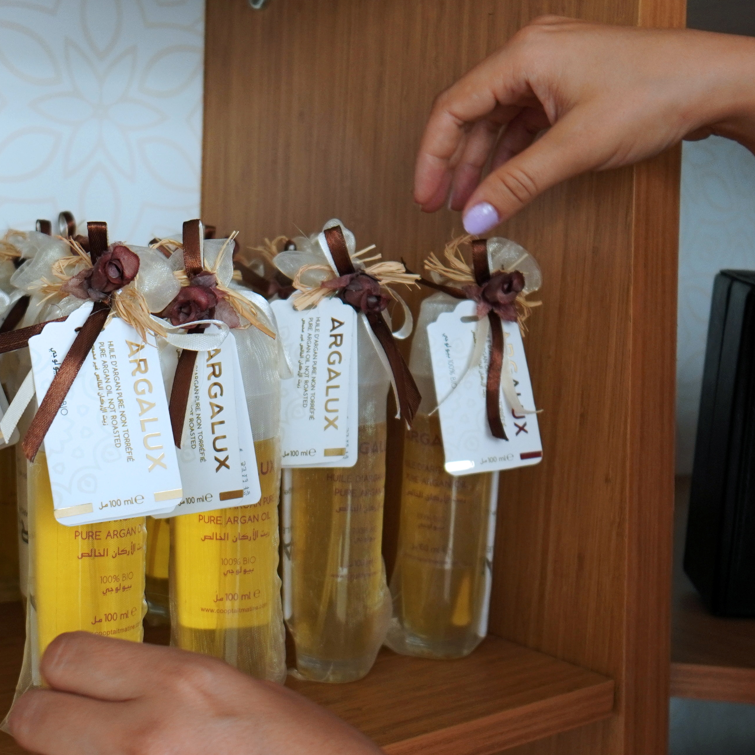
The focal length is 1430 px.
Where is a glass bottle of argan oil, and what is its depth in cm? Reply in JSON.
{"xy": [439, 529], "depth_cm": 57.8}
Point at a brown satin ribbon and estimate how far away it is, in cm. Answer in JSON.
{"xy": [71, 356], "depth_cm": 43.5}
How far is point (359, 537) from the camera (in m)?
0.55
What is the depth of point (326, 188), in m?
0.69
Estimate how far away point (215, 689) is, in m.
0.39
